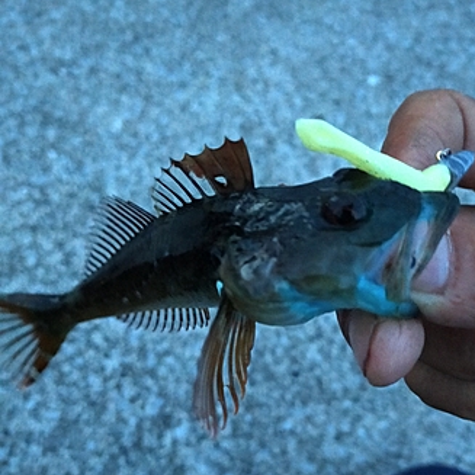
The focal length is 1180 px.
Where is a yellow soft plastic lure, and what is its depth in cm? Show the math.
Position in the image: (374, 157)
Edge pixels: (295, 130), (452, 186)
Apparent size = √((452 − 295)² + (186 − 130)²) = 167 px
Actual size ≈ 3.7 cm
Depth = focal length × actual size ÷ apparent size = 1180 × 3.7 ÷ 167 = 26.1 cm
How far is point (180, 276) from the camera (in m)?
0.277
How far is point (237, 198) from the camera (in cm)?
26.8
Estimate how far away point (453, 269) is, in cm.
28.1
